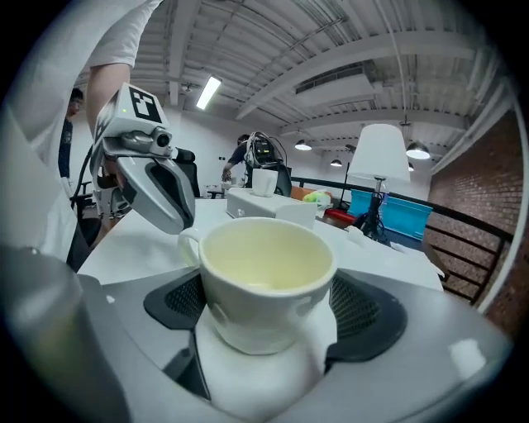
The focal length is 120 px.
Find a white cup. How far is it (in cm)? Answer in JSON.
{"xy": [263, 178], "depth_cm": 35.1}
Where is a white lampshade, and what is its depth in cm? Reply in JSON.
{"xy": [378, 156], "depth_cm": 26.9}
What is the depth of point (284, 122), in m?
3.928
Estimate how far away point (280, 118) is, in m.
3.669
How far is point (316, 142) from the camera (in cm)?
507.9
